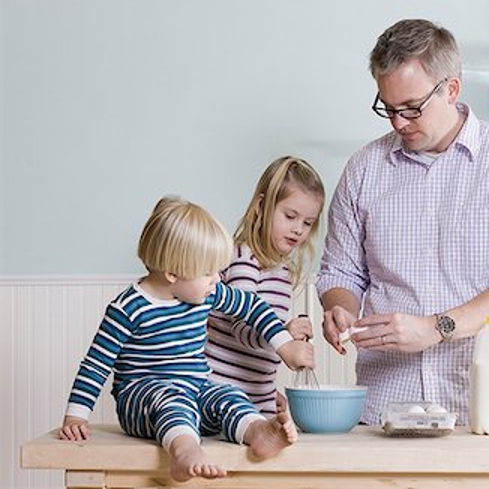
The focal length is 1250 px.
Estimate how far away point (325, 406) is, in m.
2.23
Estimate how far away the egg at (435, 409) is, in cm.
219.5
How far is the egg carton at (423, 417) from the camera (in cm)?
215.6
